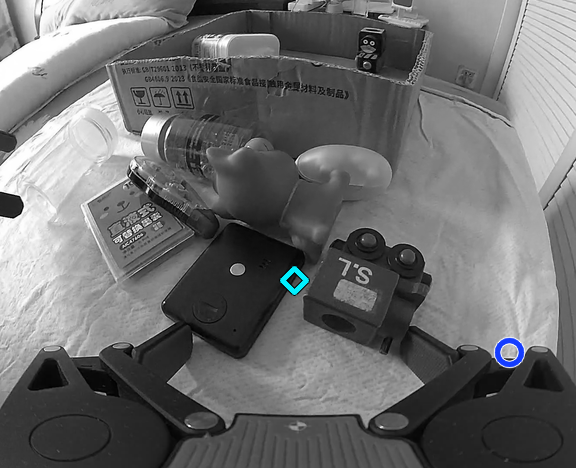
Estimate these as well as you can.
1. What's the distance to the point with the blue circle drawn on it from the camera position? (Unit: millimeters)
Estimated at 131 mm.
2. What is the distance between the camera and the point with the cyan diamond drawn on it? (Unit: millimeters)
The depth is 166 mm.
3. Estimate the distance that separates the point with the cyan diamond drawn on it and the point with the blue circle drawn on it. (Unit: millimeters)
Straight line: 124 mm.
